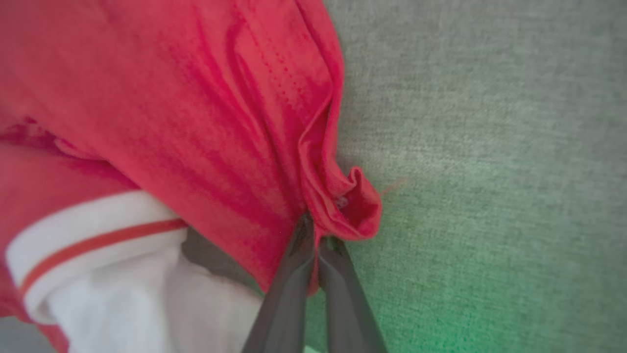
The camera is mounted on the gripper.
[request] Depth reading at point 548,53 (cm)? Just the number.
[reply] 6.1
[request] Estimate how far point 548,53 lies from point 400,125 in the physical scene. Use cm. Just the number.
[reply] 4.1
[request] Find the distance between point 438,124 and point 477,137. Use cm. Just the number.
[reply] 1.1
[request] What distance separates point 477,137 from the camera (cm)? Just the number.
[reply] 6.6
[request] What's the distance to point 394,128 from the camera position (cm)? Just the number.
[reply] 7.2
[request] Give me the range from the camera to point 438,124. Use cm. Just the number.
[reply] 6.8
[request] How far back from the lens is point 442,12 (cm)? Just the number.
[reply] 6.5
